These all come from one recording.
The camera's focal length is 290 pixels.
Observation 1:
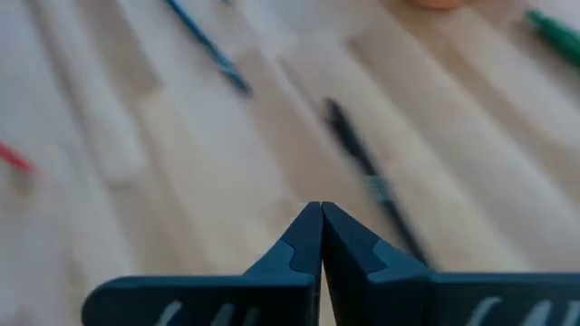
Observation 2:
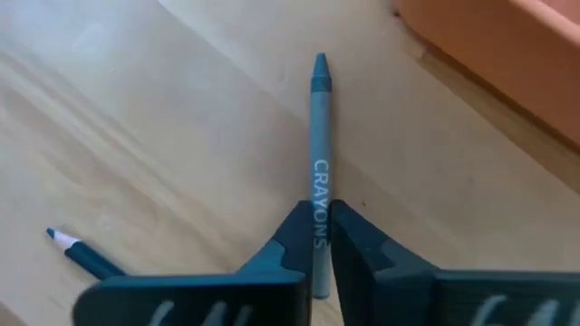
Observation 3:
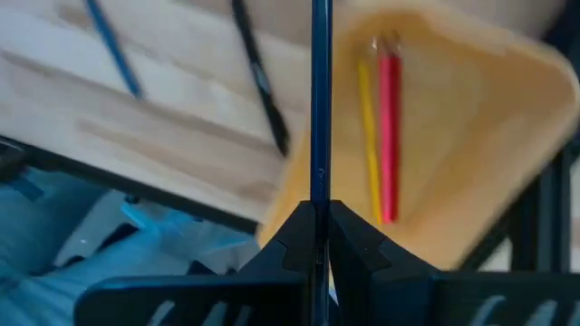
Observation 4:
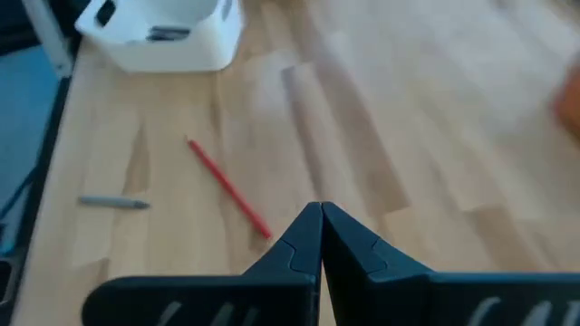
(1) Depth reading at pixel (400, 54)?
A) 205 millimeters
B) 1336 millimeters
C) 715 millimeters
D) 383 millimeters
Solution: D
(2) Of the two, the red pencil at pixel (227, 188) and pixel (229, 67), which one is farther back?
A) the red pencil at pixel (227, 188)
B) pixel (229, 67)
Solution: B
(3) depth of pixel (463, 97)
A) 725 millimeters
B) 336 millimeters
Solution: B
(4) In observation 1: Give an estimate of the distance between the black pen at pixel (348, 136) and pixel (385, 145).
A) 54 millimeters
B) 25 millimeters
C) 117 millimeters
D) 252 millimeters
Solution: B
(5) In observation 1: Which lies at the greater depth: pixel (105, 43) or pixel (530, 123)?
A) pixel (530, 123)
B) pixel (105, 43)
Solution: B
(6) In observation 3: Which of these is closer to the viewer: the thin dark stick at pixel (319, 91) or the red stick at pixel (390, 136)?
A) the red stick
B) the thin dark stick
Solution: B
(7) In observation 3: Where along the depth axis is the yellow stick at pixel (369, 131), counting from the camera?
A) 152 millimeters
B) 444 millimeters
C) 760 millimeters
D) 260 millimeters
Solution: D
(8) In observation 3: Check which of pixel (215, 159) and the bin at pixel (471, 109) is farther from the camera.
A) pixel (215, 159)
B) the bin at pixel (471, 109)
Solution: A
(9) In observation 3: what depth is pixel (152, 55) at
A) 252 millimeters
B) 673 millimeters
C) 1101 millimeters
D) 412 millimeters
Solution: A
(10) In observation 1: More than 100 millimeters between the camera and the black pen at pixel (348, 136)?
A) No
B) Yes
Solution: B
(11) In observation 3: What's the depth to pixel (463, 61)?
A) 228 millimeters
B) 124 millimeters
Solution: A
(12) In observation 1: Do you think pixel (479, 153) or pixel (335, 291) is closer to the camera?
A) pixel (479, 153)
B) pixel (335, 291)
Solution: B
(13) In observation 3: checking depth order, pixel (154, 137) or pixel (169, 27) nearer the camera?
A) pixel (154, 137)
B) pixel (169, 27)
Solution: B
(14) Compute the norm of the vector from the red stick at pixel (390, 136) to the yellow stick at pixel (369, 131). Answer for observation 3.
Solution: 18 millimeters.
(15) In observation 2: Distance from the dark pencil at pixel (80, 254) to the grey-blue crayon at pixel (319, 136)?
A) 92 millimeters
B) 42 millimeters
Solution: A
